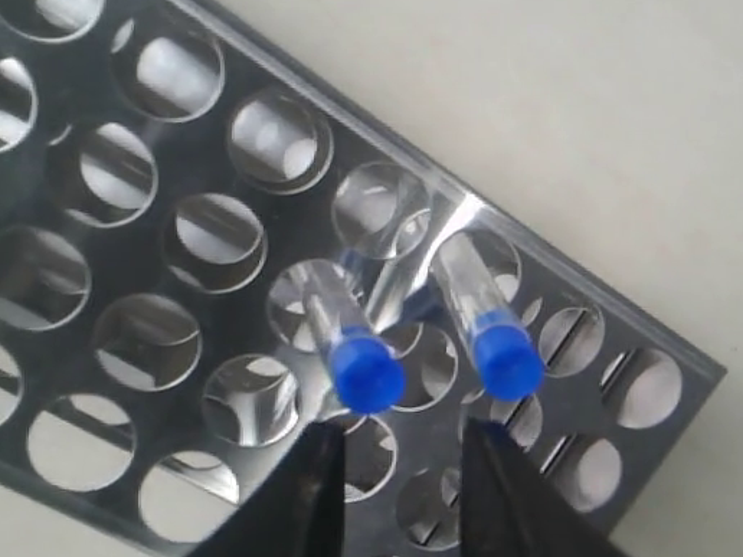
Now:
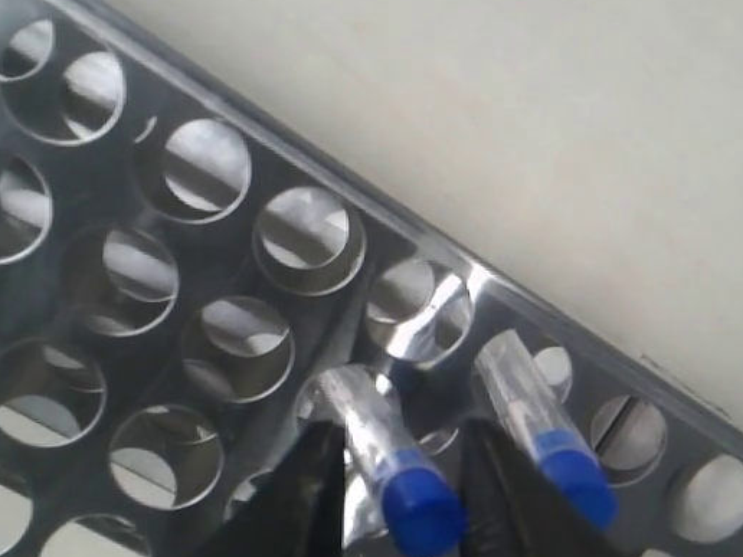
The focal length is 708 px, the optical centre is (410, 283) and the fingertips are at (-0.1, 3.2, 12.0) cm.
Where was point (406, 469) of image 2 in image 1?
[354, 339]
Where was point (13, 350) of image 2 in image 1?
[1, 236]
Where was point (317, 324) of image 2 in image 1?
[288, 221]
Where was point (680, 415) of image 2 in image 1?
[617, 313]
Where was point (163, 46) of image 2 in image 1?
out of view
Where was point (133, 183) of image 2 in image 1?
[112, 82]
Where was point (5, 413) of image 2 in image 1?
out of view
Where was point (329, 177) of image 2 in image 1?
[297, 82]
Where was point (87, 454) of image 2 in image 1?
[72, 337]
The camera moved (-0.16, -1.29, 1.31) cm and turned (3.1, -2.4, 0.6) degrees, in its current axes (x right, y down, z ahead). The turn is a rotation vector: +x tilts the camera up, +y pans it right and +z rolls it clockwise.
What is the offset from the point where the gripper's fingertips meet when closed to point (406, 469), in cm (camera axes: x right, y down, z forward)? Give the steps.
In image 1: (354, 339)
Lens distortion: small
With the camera's turn undone = (354, 339) rotated by (-3.1, 2.4, -0.6) degrees = (384, 378)
Parallax in y = 378 - 469 = -91 px
Pixels from centre = 378 - 283 = 95 px
Depth = (focal length * move down - pixels from centre * move ahead) / parallax = (708 * (-1.29) - 95 * 1.31) / (-91) = (-913.32 - 124.45) / (-91) = -1037.77 / (-91) = 11.4 cm
Right of the camera = (x - centre x) * depth / focal length = (406 - 410) * 11.4 / 708 = -0.1 cm
Down from the camera = (y - centre y) * depth / focal length = (469 - 283) * 11.4 / 708 = 3.0 cm
From the fingertips = (right, down, depth) - fingertips = (-0.1, 3.0, 11.4) - (-0.1, 3.2, 12.0) = (0.0, -0.2, -0.6) cm
Between the fingers? yes
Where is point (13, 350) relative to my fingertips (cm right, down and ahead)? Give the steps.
In image 1: (1, 236)
Lens distortion: small
With the camera's turn undone = (1, 236) rotated by (-3.1, 2.4, -0.6) degrees = (40, 279)
Parallax in y = 279 - 350 = -71 px
Pixels from centre = 279 - 283 = -4 px
Depth = (focal length * move down - pixels from centre * move ahead) / parallax = (708 * (-1.29) - (-4) * 1.31) / (-71) = (-913.32 - (-5.24)) / (-71) = -908.08 / (-71) = 12.8 cm
Right of the camera = (x - centre x) * depth / focal length = (13 - 410) * 12.8 / 708 = -7.2 cm
Down from the camera = (y - centre y) * depth / focal length = (350 - 283) * 12.8 / 708 = 1.2 cm
From the fingertips = (right, down, depth) - fingertips = (-7.2, 1.2, 12.8) - (-0.1, 3.2, 12.0) = (-7.1, -2.0, 0.8) cm
Between the fingers? no
